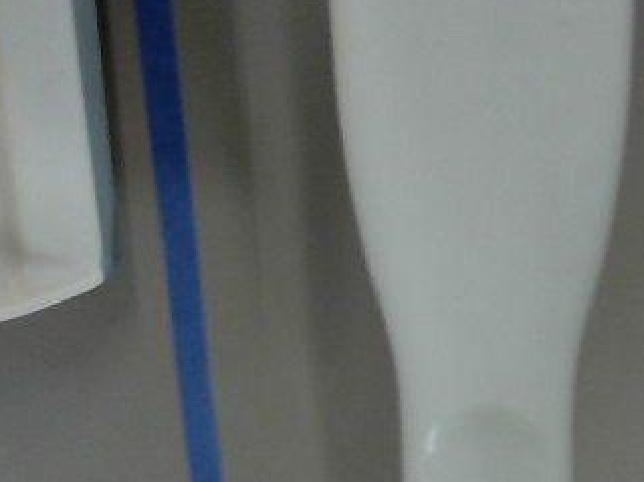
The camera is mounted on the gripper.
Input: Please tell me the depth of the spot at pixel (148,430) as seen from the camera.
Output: 27.4 centimetres
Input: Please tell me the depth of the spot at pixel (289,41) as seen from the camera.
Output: 24.1 centimetres
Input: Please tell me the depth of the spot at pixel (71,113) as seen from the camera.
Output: 25.4 centimetres
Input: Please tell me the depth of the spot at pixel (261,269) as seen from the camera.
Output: 25.6 centimetres
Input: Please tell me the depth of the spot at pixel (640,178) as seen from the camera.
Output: 23.3 centimetres
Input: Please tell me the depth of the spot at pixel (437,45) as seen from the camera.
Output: 11.2 centimetres
